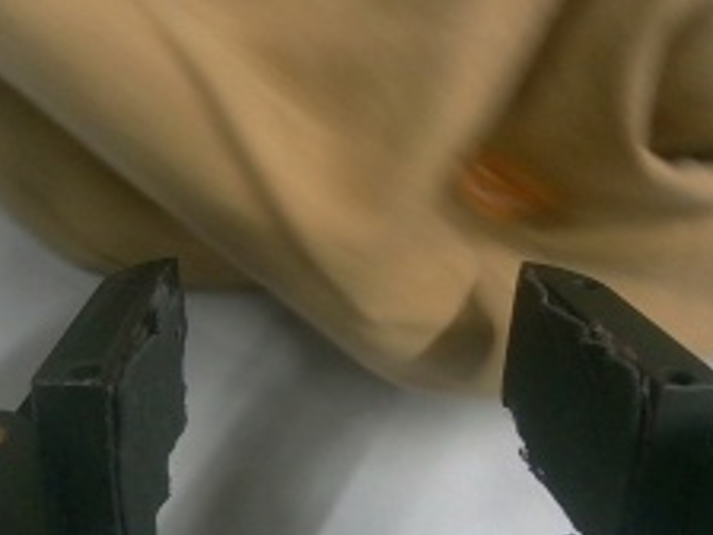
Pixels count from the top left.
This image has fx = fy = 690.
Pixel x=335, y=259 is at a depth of 108 millimeters.
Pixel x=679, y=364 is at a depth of 79 millimeters.
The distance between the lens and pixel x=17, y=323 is 118 millimeters.
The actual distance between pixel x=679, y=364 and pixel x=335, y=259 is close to 50 millimeters.
